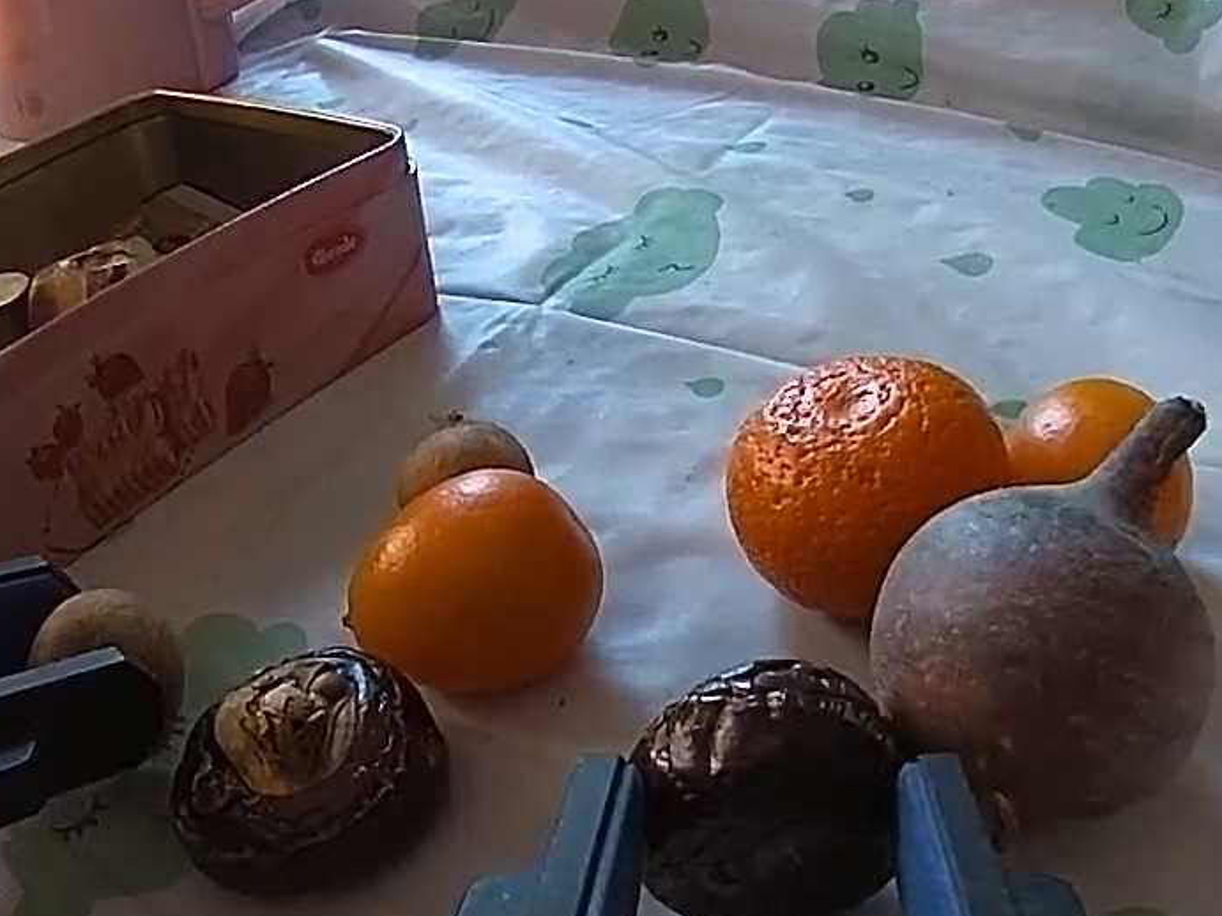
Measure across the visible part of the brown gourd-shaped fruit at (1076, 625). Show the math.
Real size ~ 4.4 cm
Opposite edges: (1008, 489), (1158, 786)
Apparent size = sqrt((1158 - 1008)**2 + (786 - 489)**2) = 333 px
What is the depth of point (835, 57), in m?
0.399
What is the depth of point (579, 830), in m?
0.103
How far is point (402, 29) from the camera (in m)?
0.449
